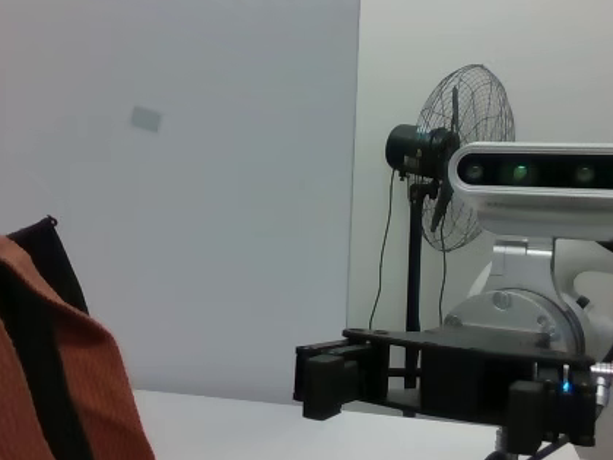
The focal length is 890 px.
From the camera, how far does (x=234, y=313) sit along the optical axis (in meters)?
0.867

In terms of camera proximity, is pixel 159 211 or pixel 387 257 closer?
pixel 159 211

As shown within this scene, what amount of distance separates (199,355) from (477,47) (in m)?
2.247

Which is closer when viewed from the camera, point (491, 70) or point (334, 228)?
point (334, 228)

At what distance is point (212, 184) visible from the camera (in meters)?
0.862

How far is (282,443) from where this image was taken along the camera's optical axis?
0.756 metres

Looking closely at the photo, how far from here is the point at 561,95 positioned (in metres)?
2.893

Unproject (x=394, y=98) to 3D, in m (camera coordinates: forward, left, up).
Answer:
(2.985, -0.295, 0.440)

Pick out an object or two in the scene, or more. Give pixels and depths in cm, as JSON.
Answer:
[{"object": "fan", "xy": [418, 151], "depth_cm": 331.2}]

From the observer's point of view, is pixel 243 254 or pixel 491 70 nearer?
pixel 243 254

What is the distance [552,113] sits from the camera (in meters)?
2.945

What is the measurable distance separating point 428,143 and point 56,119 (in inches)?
99.21

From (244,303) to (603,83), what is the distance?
7.578 feet

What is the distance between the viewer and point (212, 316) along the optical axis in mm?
870

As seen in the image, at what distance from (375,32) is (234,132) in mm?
2129

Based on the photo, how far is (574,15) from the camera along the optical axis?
286.7 centimetres

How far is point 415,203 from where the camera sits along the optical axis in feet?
11.243

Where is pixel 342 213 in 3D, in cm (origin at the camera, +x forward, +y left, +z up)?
(85.1, -3.4, 1.5)
